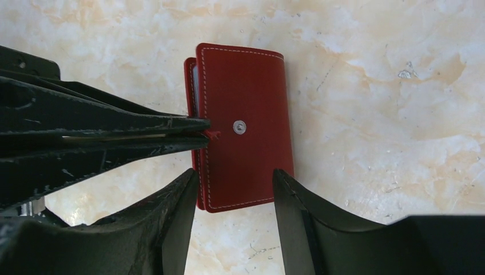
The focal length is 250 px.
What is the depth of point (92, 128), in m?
0.090
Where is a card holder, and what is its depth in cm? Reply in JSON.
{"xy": [234, 74], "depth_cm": 15.5}
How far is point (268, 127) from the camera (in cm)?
16.5
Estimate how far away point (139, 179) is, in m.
0.235
